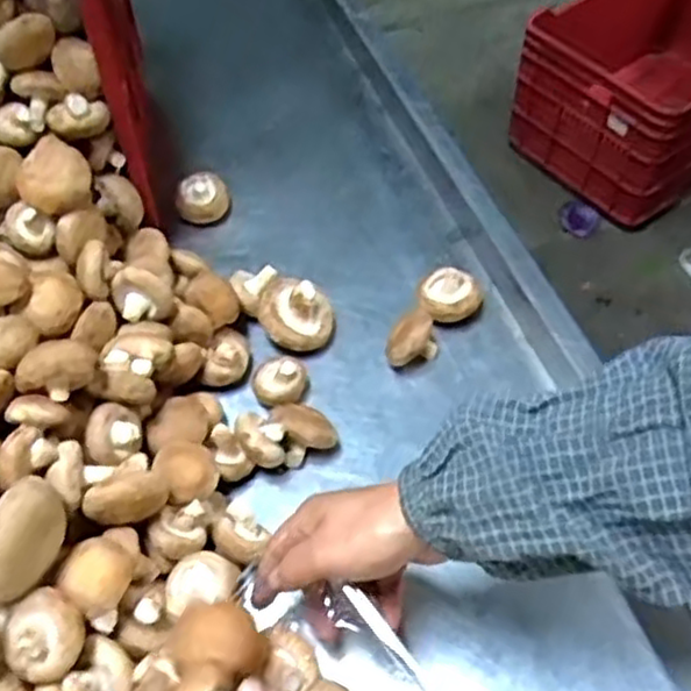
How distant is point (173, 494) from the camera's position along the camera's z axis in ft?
1.84

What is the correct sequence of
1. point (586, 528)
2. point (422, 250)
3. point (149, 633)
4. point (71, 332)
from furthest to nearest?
1. point (422, 250)
2. point (71, 332)
3. point (149, 633)
4. point (586, 528)

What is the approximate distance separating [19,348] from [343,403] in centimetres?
25.6

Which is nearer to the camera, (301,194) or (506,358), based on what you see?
(506,358)

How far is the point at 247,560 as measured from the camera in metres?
0.56

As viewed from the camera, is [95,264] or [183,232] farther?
[183,232]

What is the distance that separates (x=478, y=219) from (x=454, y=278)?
0.234ft

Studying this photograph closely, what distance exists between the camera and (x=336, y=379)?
68.3 cm

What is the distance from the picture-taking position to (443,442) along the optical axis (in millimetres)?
439

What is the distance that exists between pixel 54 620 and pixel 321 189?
0.51 metres

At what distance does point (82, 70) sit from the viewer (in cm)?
63.1

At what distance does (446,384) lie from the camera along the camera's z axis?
0.68 metres

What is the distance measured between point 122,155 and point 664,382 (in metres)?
0.47

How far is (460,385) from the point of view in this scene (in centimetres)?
67.8

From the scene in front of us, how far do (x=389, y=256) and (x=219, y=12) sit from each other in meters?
0.46

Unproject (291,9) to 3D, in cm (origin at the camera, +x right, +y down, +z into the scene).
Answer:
(-6.4, -39.3, 97.7)

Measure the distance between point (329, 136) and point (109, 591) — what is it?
55.0cm

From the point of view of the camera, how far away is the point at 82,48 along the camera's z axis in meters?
0.63

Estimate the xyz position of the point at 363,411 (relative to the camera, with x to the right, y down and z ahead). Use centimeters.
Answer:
(1.5, 5.3, 66.3)

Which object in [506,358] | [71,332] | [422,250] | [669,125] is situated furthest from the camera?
[669,125]

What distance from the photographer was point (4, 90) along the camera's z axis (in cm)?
64.2

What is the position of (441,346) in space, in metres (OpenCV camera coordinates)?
(0.081, 0.001, 0.694)

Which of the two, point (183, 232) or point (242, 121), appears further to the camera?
point (242, 121)
